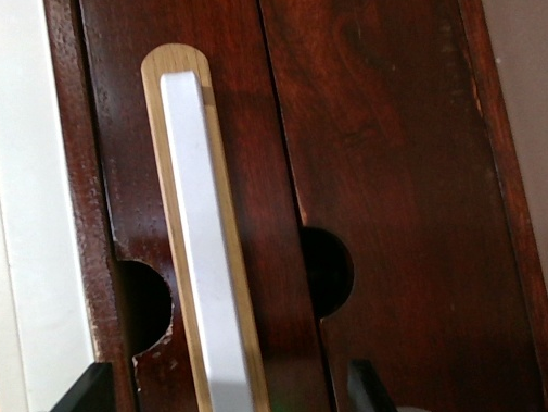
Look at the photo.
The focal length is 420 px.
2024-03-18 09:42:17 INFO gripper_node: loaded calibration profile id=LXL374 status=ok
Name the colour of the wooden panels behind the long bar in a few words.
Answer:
Dark reddish brown
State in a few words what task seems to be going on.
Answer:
Possibly reaching for a handle
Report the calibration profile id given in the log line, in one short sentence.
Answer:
The calibration profile id is LXL374.
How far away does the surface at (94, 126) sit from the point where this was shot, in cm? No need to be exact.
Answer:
18
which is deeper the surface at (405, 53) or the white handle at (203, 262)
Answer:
surface at (405, 53)
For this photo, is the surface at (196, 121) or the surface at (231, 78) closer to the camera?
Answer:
surface at (196, 121)
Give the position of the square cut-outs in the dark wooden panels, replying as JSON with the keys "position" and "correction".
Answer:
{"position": "one to the left of the long white bar and one to its right", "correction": "the cut-outs are rounded, not square"}
